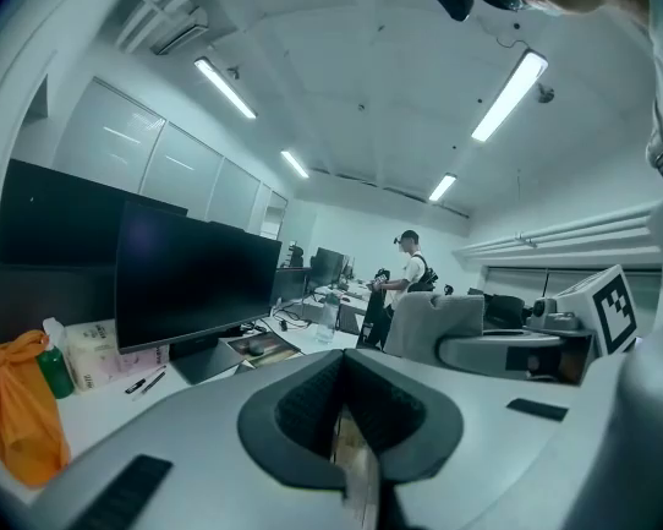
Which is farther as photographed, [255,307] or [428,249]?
[428,249]

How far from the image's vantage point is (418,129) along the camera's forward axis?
2.33 meters

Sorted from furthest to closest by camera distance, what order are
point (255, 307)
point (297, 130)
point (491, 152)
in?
1. point (297, 130)
2. point (491, 152)
3. point (255, 307)

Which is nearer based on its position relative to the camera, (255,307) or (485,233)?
(255,307)

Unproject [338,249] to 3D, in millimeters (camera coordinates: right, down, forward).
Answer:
(176, -424, 4888)

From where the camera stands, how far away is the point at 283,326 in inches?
36.50

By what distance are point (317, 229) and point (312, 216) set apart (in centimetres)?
41.6

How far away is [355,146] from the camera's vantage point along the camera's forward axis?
3438 mm

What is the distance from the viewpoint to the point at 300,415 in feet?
0.22

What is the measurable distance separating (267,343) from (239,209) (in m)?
3.54

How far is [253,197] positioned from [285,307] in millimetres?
3406

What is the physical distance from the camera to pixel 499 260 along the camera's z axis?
2848mm

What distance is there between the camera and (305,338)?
2.891ft

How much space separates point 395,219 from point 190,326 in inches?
194.61

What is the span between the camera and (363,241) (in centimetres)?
479.0

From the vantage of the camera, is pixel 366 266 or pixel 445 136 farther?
pixel 366 266

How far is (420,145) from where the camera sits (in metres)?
2.70

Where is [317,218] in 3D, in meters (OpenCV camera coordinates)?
(-0.394, -1.287, 5.025)

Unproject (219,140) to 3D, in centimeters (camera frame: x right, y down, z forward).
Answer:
(-190.0, -208.3, 251.3)

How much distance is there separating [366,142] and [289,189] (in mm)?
2528

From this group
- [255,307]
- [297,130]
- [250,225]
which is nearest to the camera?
[255,307]

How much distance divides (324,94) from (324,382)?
344.3cm

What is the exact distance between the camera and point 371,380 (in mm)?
80
